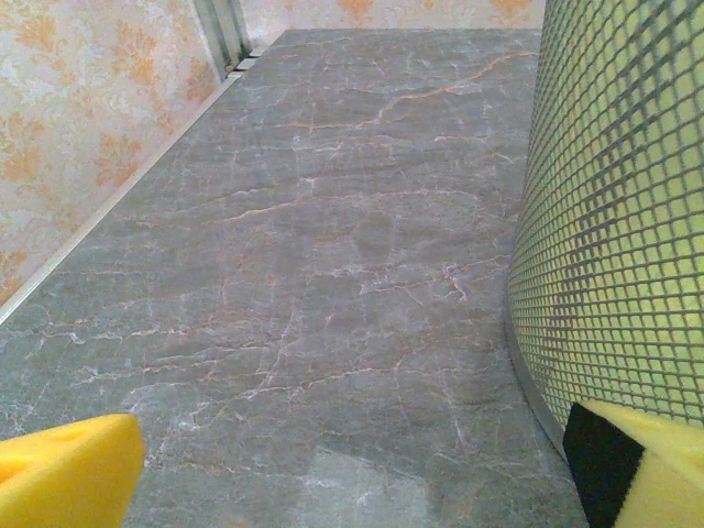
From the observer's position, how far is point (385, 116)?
0.32 meters

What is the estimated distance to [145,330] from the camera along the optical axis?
215 mm

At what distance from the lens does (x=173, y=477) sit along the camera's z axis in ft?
0.54

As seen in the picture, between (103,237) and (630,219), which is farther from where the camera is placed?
(103,237)

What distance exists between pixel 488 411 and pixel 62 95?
0.36 metres

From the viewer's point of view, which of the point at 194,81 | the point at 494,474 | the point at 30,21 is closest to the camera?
the point at 494,474

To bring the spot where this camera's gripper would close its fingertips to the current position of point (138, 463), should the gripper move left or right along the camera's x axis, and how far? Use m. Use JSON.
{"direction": "left", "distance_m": 0.047}

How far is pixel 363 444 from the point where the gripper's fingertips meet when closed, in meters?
0.08

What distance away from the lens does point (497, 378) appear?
0.17 m

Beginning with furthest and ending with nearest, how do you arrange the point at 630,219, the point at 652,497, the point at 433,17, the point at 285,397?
the point at 433,17 → the point at 285,397 → the point at 630,219 → the point at 652,497

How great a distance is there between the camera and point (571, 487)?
0.15 m

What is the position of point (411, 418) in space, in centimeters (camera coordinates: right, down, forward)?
(2.6, 6.0, 16.9)

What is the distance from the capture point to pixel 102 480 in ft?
0.27

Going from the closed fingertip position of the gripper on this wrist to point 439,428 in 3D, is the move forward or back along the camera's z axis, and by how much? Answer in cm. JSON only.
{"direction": "forward", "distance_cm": 7.1}

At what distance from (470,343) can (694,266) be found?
11.4 centimetres

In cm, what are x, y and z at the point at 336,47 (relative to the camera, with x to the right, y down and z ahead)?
(-1.0, -20.6, 40.8)

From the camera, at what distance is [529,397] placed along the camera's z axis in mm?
164

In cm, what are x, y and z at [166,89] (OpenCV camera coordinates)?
(-17.3, -16.9, 41.4)

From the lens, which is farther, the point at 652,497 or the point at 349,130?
the point at 349,130

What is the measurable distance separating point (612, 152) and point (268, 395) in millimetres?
151

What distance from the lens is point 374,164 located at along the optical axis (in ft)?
0.92

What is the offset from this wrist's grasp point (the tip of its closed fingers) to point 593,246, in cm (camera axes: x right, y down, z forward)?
(5.8, -3.9, 0.9)

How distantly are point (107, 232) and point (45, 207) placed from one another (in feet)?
0.31

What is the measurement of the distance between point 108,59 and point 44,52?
5.4 cm

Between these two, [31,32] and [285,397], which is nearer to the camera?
[285,397]

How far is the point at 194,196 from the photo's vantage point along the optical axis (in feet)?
0.93

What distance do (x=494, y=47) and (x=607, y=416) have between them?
1.201 feet
